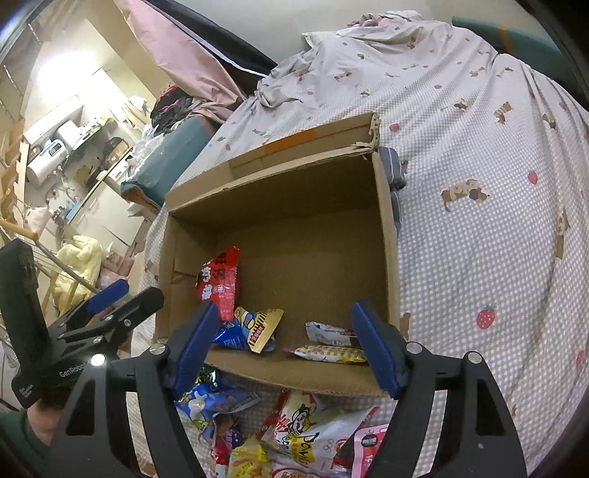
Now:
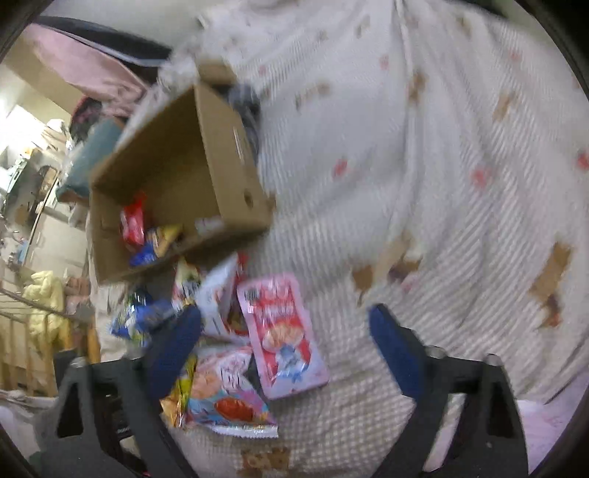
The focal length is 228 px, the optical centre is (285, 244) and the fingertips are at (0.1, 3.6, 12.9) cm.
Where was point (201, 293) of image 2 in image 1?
[319, 440]
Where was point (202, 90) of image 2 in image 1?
[380, 167]
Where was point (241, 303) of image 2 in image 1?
[355, 448]
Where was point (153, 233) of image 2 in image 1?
[249, 318]
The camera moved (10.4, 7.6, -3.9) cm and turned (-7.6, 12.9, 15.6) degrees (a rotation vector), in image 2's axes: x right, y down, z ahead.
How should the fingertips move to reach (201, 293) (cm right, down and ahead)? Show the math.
Same point in image 1: (319, 440)
Lens distortion: too large to triangulate
Estimated depth ≈ 18.6 cm
Right of the camera ≈ -7.3 cm
Down from the camera ≈ 4.3 cm
Offset = (right, down, depth) − fingertips = (-7.3, 4.3, 18.6) − (0.1, 3.6, 12.9) = (-7.4, 0.7, 5.7) cm
If I closed now, would that point be between the fingertips? no
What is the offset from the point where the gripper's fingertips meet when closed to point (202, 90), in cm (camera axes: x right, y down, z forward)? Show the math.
Same point in image 1: (380, 167)
Lens distortion: too large to triangulate
Estimated depth ≈ 18.9 cm
Right of the camera ≈ -8.8 cm
Down from the camera ≈ -16.4 cm
Offset = (right, down, depth) − fingertips = (-8.8, -16.4, 18.9) − (0.1, 3.6, 12.9) = (-8.9, -20.0, 6.0) cm
If I closed now, would that point be between the fingertips? no
